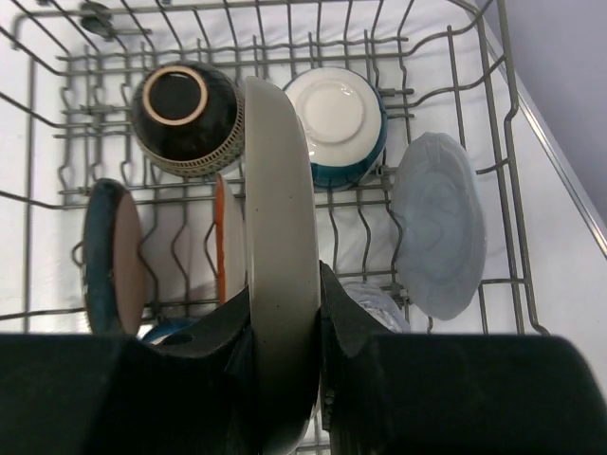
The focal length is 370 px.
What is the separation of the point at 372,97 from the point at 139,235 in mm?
241

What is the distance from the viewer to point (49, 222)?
36.9 cm

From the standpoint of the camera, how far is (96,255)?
0.24m

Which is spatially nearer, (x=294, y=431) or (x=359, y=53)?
(x=294, y=431)

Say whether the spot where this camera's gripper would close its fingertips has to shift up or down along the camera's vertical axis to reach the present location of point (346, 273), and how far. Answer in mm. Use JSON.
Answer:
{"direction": "down", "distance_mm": 28}

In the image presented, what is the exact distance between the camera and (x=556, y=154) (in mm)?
407

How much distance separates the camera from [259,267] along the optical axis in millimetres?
88

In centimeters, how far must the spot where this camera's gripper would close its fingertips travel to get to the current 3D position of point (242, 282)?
14.2

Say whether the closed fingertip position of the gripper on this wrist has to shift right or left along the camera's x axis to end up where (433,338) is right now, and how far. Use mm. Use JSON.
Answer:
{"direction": "right", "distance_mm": 17}

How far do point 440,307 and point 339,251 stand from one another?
0.12 metres

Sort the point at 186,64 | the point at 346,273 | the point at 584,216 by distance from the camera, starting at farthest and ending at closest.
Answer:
the point at 584,216 > the point at 346,273 > the point at 186,64

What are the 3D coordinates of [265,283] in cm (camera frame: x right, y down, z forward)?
(-1.1, 1.4, 8.8)

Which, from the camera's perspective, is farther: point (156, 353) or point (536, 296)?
point (536, 296)

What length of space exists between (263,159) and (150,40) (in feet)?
1.23

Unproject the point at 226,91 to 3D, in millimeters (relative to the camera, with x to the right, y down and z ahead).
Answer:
(-76, -121, 335)

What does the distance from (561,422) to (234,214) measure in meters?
0.26

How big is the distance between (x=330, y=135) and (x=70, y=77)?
290 millimetres

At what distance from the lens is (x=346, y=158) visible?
12.61 inches

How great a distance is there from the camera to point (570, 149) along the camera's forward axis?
0.40 metres

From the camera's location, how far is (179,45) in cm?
38.8

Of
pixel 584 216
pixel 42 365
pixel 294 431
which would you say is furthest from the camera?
pixel 584 216

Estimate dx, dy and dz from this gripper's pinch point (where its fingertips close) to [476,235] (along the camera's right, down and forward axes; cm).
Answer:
(11.5, -1.2, 9.5)

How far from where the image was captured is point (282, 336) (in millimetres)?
87

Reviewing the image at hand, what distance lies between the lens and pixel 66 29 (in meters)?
0.40

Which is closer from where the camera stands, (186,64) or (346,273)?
(186,64)

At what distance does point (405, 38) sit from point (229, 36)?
190 millimetres

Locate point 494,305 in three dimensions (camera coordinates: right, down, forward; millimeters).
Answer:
(183, 80, 369)
